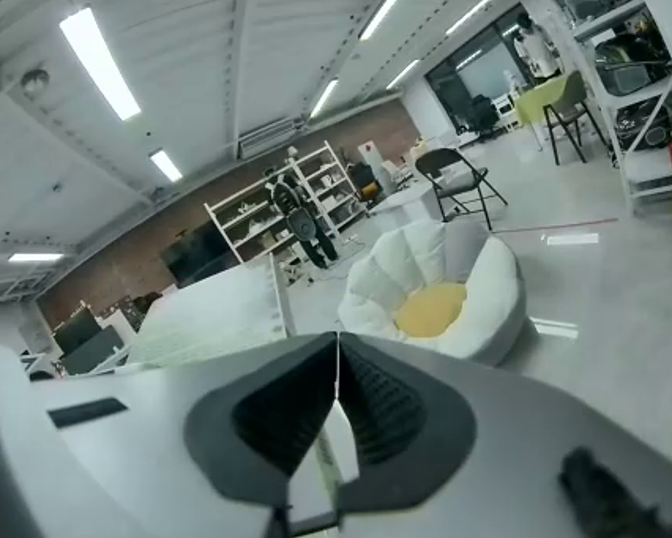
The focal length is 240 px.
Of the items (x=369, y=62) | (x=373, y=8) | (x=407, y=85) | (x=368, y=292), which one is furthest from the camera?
(x=407, y=85)

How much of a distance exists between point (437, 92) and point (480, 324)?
21.503 ft

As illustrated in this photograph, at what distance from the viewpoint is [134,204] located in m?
4.175

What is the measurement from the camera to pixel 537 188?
182.3 cm

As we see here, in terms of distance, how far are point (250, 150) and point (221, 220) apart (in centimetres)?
168.1

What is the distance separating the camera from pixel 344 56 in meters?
3.071

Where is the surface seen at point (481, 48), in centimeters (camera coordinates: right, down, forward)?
(360.1, -508.1, 361.6)

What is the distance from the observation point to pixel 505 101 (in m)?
3.997

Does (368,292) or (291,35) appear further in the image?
(291,35)

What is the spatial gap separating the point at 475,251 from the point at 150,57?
10.334ft

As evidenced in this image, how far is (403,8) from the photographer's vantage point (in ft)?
7.825

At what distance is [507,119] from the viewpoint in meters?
4.191

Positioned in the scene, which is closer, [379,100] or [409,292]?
[409,292]

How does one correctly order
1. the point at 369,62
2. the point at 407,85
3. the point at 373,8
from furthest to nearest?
the point at 407,85 → the point at 369,62 → the point at 373,8

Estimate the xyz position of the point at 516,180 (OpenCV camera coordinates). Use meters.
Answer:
(2.118, -0.933, 2.247)

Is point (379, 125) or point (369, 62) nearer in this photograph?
point (369, 62)

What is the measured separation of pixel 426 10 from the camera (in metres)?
2.595

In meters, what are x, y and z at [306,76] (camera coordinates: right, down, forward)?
(-0.557, -3.499, 3.466)

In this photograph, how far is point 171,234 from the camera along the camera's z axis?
4.586 m

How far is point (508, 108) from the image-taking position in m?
4.059

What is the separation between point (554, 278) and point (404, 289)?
845mm

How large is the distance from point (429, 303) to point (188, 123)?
4002 millimetres

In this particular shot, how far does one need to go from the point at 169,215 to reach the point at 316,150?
3735mm
